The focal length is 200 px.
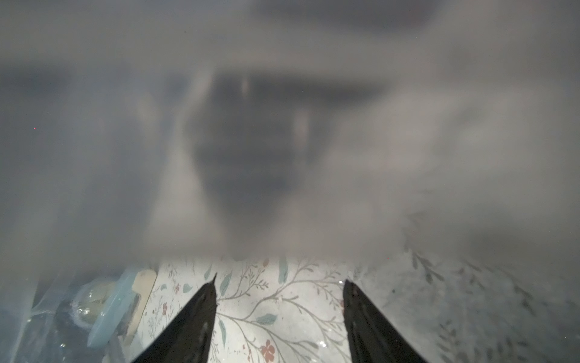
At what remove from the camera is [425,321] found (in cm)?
10.9

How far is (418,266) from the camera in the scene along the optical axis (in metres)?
0.118

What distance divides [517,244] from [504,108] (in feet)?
0.215

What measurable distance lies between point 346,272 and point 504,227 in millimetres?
87

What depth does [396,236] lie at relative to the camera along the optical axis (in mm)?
129

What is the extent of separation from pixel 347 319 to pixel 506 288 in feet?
0.245

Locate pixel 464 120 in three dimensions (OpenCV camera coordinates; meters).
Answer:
(0.108, -0.031, 0.119)

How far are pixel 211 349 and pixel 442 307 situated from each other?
231 millimetres

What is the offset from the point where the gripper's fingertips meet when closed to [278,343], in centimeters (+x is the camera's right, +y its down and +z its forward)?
(-0.2, 7.7, 7.3)

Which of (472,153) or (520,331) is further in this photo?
(472,153)

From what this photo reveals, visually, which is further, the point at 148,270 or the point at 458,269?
the point at 148,270

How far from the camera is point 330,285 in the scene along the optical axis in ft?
0.494

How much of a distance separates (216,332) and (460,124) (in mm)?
282

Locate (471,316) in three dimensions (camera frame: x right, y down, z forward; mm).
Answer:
(92, 62, 98)

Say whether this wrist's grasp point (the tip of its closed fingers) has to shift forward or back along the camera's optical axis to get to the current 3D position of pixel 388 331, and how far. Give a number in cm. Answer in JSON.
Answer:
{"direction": "back", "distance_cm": 3.1}

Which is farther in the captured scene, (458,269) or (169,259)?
(169,259)

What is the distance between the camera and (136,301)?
1.277ft

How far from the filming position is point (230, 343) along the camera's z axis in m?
0.207

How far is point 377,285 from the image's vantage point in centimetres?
12.9

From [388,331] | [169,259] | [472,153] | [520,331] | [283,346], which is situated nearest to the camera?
[388,331]

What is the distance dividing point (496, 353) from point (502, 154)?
0.088 metres

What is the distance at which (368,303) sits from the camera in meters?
0.077

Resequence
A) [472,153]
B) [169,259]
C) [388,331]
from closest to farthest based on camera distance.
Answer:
[388,331], [472,153], [169,259]

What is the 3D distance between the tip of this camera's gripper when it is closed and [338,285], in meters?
0.069

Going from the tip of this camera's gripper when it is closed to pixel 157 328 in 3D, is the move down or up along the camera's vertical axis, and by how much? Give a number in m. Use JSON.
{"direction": "down", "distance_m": 0.177}

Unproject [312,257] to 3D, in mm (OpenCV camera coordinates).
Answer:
(26, 61, 167)

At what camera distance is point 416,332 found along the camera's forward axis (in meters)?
0.111
